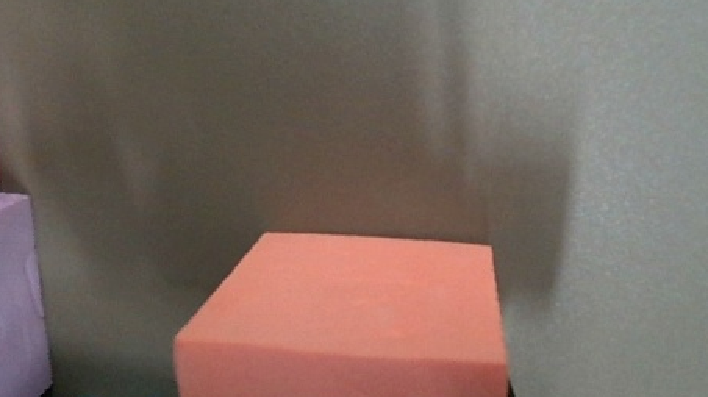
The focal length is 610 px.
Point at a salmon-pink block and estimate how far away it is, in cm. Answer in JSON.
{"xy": [343, 371], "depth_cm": 10.9}
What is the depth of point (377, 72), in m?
0.15
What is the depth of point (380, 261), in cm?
14.9
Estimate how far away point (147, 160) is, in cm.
16.5
